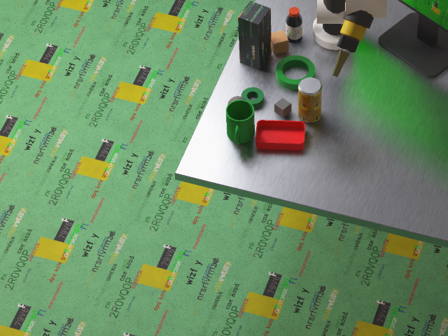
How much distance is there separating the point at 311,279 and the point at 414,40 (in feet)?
2.70

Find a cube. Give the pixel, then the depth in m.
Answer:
(279, 42), 4.754 m

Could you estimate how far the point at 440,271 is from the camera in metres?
5.09

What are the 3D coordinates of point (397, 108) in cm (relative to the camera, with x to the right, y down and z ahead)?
(48.5, -16.6, 463.9)

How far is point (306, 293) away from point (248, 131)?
0.73 m

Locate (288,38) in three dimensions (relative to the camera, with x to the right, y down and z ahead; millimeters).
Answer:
(188, -376, 4804)

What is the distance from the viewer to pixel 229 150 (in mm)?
4564

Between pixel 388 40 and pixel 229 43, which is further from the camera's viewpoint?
pixel 229 43

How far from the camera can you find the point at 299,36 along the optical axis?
4797mm

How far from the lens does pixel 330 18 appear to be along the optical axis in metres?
4.71

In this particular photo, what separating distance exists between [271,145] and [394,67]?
0.46 m

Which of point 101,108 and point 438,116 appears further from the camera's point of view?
point 101,108

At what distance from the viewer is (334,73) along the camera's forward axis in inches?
175.02

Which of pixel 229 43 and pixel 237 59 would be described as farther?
pixel 229 43

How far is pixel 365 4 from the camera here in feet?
14.45

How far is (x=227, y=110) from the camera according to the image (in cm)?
454.0

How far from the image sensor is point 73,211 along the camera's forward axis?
529.1 cm

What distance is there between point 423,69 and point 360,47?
0.20 metres
